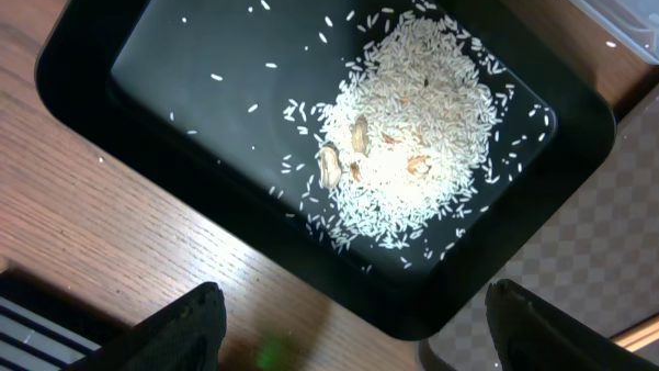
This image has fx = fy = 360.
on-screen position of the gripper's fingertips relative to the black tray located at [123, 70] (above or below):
below
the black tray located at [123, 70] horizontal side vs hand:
left
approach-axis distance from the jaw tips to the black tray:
149 millimeters
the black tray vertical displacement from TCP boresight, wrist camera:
up 34 millimeters
